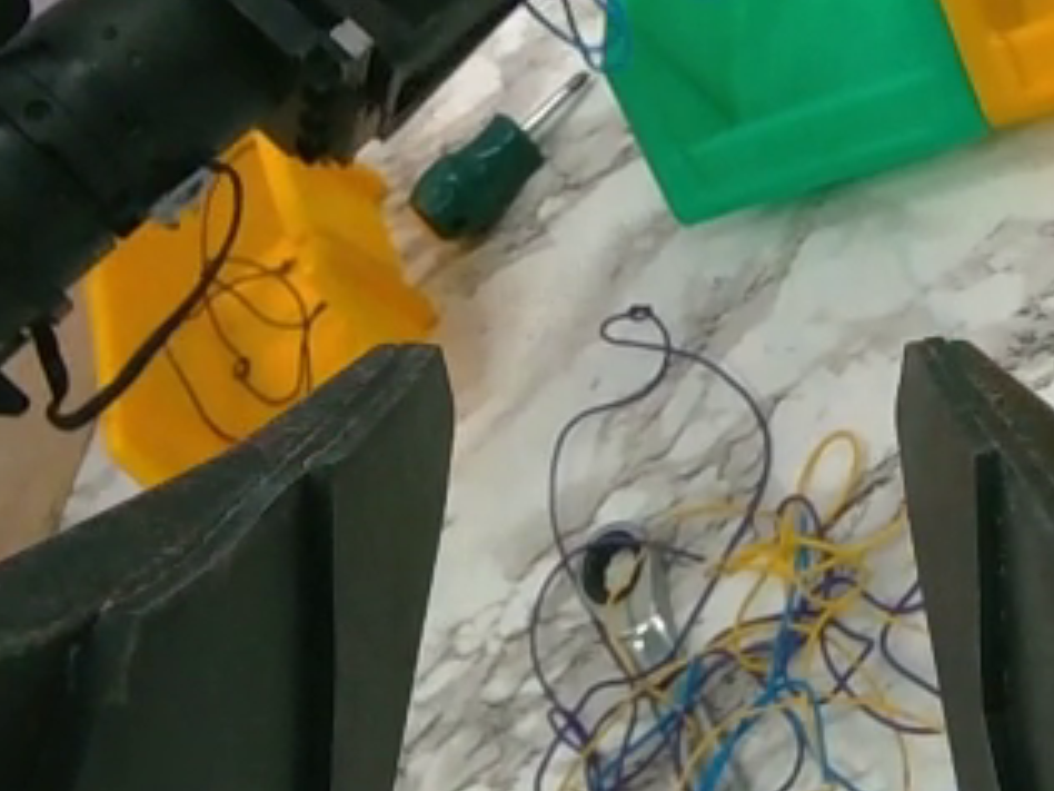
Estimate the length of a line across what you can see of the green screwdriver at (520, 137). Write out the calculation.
Physical size ≈ 9.7 cm
Endpoints: (431, 227), (586, 72)
Apparent size = √((586 - 431)² + (227 - 72)²) = 219 px
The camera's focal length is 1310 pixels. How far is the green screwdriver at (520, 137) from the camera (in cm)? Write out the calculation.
Depth = focal length · physical size / apparent size = 1310 · 9.7 / 219 = 58.0 cm
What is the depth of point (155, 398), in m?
0.554
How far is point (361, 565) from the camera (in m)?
0.112
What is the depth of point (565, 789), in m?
0.434
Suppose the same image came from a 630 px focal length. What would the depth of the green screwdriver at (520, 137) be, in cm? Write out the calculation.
Depth = focal length · physical size / apparent size = 630 · 9.7 / 219 = 27.9 cm
